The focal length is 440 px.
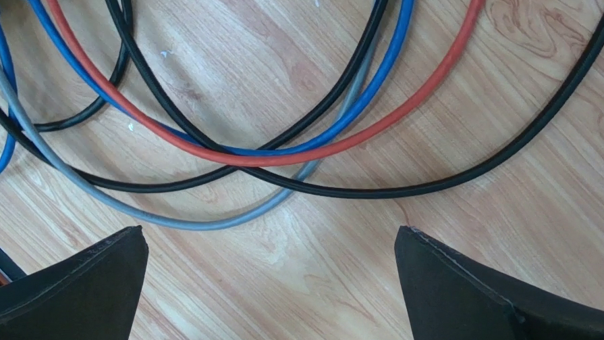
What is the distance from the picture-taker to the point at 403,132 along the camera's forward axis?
0.831ft

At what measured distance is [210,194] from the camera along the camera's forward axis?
28.2 centimetres

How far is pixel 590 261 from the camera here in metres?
0.253

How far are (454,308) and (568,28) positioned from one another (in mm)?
190

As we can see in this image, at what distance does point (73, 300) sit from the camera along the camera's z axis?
9.1cm

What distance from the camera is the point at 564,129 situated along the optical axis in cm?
24.0

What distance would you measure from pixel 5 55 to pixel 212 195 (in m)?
0.161

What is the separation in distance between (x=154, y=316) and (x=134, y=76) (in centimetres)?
17.4

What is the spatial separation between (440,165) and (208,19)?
0.159 metres

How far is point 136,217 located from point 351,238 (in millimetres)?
145

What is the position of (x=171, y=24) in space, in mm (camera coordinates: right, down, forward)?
(-79, -88, 260)

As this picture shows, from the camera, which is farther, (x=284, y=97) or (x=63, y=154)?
(x=63, y=154)

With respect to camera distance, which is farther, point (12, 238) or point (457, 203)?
point (12, 238)

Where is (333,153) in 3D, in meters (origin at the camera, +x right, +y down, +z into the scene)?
(0.017, -0.009, 0.248)

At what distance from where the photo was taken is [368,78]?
0.820 ft

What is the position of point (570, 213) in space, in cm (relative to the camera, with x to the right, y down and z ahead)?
(14.8, 2.4, 24.9)

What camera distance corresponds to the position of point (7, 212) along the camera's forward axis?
0.314 meters

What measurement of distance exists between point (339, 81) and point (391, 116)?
3.5 cm

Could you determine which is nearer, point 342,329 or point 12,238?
point 342,329

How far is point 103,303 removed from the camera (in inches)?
4.26

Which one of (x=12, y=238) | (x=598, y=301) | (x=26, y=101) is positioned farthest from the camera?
(x=12, y=238)

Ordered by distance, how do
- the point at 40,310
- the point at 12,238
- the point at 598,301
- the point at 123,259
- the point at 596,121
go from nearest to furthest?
the point at 40,310
the point at 123,259
the point at 596,121
the point at 598,301
the point at 12,238

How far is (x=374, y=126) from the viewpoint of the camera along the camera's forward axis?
0.244 m
